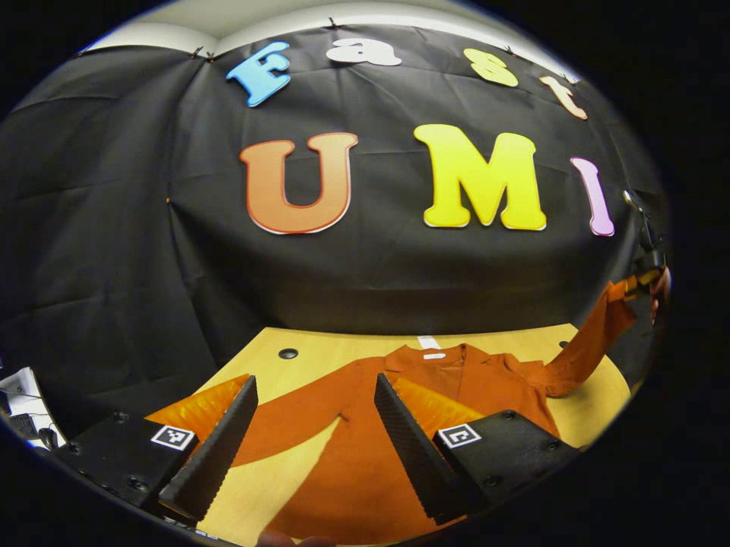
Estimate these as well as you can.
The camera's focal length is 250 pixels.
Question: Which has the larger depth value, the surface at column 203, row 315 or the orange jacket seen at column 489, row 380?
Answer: The surface at column 203, row 315.

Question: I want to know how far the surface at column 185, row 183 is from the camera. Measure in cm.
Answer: 22.5 cm.

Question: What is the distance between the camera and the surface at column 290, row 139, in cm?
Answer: 22.4 cm.

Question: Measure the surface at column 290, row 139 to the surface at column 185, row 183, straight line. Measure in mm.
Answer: 149 mm.

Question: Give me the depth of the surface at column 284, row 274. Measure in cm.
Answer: 26.1 cm.

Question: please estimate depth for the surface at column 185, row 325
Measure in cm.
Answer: 25.5 cm.

